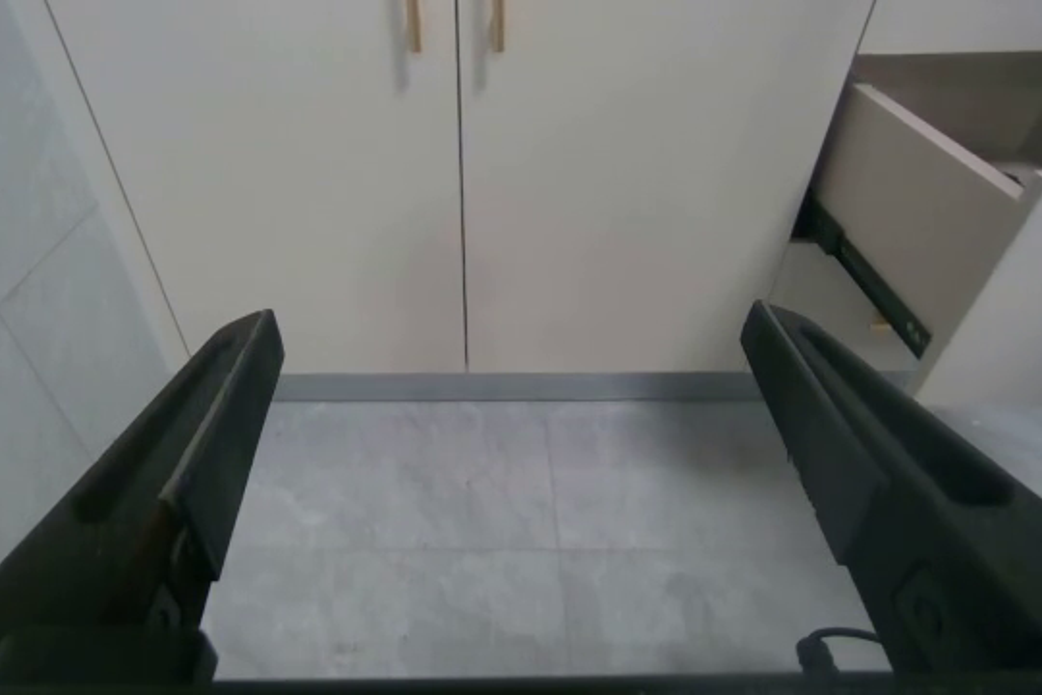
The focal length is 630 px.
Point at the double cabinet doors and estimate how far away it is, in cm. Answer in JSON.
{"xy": [471, 174], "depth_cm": 74.0}
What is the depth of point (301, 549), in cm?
83.9
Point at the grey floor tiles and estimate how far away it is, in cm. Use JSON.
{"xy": [491, 502], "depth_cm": 90.4}
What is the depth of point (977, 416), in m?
1.026
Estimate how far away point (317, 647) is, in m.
0.739
